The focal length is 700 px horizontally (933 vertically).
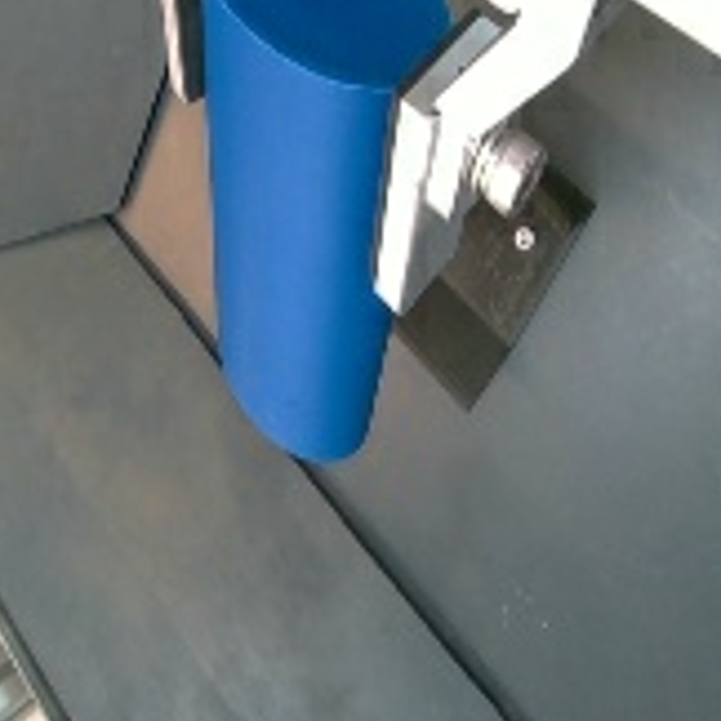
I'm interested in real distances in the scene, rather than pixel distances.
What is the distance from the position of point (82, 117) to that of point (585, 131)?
357 millimetres

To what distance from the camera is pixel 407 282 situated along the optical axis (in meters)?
0.129

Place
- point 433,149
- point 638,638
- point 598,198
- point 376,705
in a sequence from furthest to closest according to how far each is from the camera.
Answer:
point 376,705
point 638,638
point 598,198
point 433,149

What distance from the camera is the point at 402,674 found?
470 millimetres

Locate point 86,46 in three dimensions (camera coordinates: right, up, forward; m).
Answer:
(-0.201, 0.173, 0.479)

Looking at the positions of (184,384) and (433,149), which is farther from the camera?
(184,384)

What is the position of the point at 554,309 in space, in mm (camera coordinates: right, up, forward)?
(110, 23, 418)

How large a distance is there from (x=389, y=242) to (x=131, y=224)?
0.471m

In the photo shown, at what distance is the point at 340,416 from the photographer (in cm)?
17.2

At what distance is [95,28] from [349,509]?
1.049ft

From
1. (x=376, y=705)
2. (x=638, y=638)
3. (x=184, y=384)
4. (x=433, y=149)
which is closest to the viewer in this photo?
(x=433, y=149)

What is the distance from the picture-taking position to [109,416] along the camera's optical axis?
50.7 cm

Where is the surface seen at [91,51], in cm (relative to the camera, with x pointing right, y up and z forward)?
(-19.9, 17.1, 48.2)

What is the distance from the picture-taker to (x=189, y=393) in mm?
515

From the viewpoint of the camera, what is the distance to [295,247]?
0.443 ft

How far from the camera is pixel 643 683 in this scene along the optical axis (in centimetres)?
43.5

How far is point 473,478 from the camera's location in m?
0.459

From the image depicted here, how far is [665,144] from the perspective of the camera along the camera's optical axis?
379 millimetres

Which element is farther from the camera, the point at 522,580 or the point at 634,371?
the point at 522,580

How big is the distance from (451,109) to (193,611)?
0.420 metres

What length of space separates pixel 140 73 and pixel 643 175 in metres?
0.345

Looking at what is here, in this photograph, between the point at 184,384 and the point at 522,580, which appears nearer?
the point at 522,580

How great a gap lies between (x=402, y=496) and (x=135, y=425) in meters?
0.199
